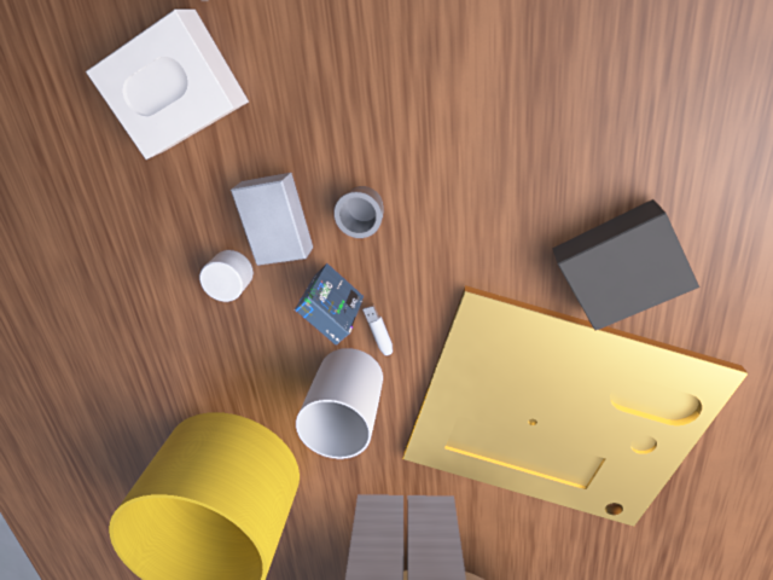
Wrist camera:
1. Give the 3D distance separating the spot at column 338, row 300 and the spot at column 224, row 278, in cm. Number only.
8.6
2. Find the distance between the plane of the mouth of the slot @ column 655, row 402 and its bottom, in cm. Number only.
0.7
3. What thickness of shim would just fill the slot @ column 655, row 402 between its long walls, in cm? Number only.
3.1
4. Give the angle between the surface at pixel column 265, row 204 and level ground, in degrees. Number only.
0
